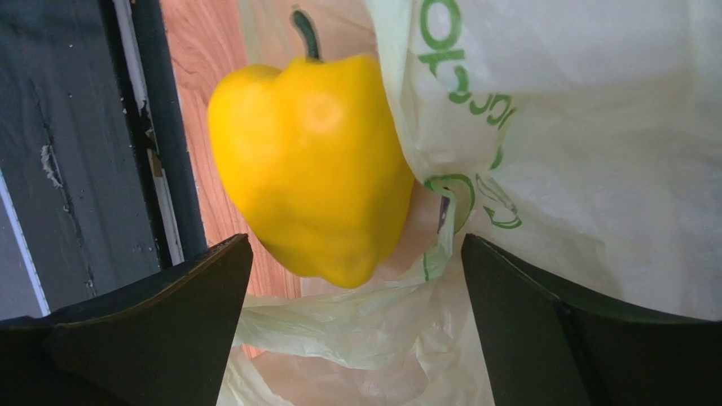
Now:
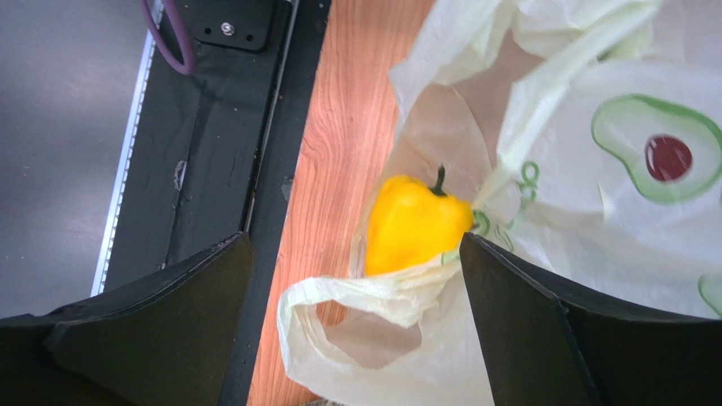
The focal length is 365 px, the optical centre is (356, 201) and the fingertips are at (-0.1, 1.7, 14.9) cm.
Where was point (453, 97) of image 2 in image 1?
out of view
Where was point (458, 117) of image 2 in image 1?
out of view
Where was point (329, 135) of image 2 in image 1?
[204, 39]
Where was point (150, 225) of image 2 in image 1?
[57, 238]
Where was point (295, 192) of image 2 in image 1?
[194, 147]
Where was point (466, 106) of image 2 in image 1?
out of view
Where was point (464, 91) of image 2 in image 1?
out of view
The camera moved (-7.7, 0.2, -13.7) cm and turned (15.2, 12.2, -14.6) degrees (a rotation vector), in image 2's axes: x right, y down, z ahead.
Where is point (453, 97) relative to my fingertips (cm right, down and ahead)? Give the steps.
Same point in image 1: out of view, so can't triangulate
Depth ≈ 30.6 cm
Right of the camera = (x − centre x) × depth ÷ focal length = (453 − 356) × 30.6 ÷ 365 = 8.1 cm
Down from the camera = (y − centre y) × depth ÷ focal length = (97 − 201) × 30.6 ÷ 365 = -8.7 cm
From the fingertips = (right, down, depth) − fingertips = (8.1, -8.7, 30.6) − (-0.1, 1.7, 14.9) = (8.2, -10.4, 15.7) cm
Would the fingertips close on that exact spot? no
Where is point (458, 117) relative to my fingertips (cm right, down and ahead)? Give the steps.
Same point in image 1: out of view, so can't triangulate
Depth ≈ 30.7 cm
Right of the camera = (x − centre x) × depth ÷ focal length = (458 − 356) × 30.7 ÷ 365 = 8.6 cm
Down from the camera = (y − centre y) × depth ÷ focal length = (117 − 201) × 30.7 ÷ 365 = -7.1 cm
From the fingertips = (right, down, depth) − fingertips = (8.6, -7.1, 30.7) − (-0.1, 1.7, 14.9) = (8.7, -8.8, 15.8) cm
Would the fingertips close on that exact spot? no
